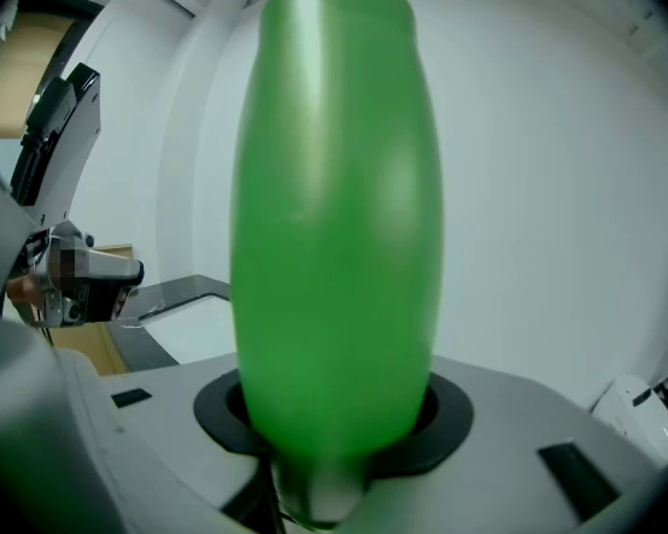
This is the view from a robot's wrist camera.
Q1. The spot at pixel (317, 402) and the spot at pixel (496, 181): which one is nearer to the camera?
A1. Of the spot at pixel (496, 181) and the spot at pixel (317, 402), the one nearer the lens is the spot at pixel (317, 402).

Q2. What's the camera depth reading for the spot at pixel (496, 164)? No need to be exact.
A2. Along the camera's viewing axis, the spot at pixel (496, 164) is 366 mm out.

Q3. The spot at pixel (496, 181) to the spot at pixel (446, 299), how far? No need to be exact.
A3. A straight line from the spot at pixel (496, 181) to the spot at pixel (446, 299) would be 375 mm long.

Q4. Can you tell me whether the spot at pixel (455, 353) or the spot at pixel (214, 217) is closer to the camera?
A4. Of the spot at pixel (455, 353) and the spot at pixel (214, 217), the camera is closer to the spot at pixel (455, 353).

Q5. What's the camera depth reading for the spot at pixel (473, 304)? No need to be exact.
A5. In camera coordinates, the spot at pixel (473, 304) has a depth of 464 mm.

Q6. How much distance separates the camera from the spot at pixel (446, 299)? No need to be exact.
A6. The spot at pixel (446, 299) appears at a camera distance of 488 mm.

